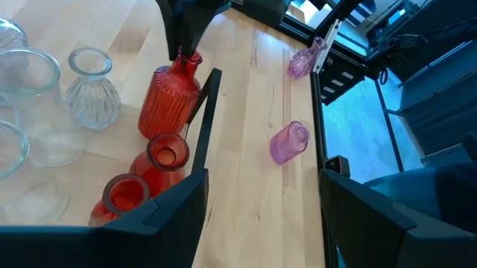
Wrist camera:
**Approach-axis distance from fingertips to the ribbed pink vase at (288, 142), please. Measure in centimetres. Return JSON.**
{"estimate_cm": 32.1}

**left or right of the jaws: the ribbed pink vase at (288, 142)
Return JSON.**
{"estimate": "right"}

